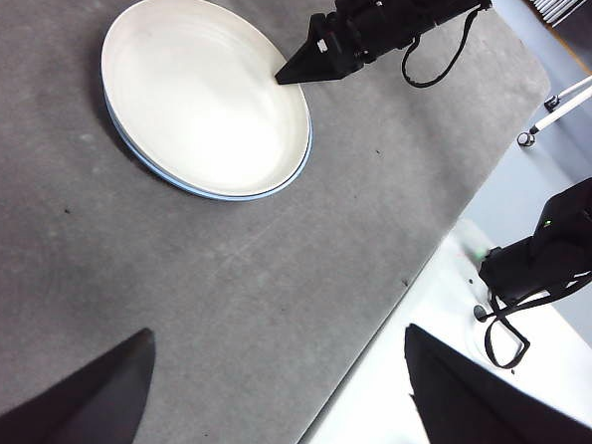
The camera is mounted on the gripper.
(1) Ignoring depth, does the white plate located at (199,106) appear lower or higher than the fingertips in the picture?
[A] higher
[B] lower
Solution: A
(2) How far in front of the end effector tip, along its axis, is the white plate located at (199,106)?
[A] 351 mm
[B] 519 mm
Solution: A
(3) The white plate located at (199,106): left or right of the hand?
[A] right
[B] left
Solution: B
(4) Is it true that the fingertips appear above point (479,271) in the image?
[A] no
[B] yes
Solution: A
